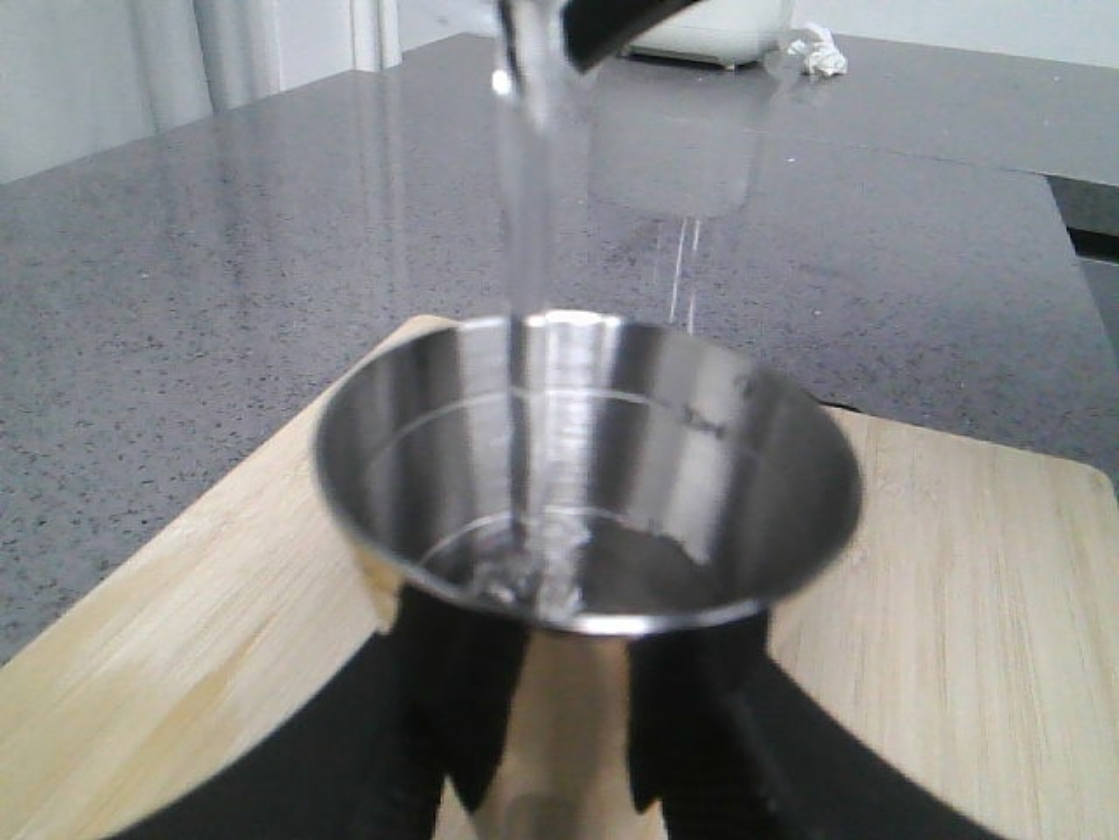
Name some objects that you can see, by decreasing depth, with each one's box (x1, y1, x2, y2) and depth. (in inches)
crumpled white tissue: [787, 23, 848, 77], 38.2 in
wooden cutting board: [0, 397, 1119, 840], 9.5 in

